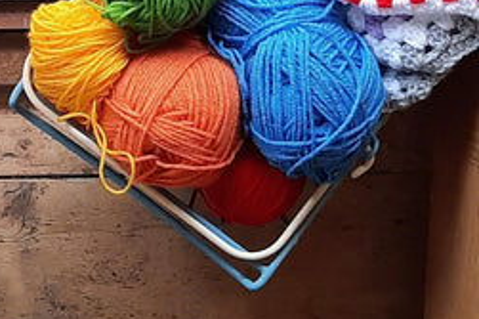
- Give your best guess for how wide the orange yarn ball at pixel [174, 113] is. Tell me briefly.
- It measures about 9.7 cm.
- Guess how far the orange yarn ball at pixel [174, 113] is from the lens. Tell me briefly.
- I'd estimate 106.3 cm.
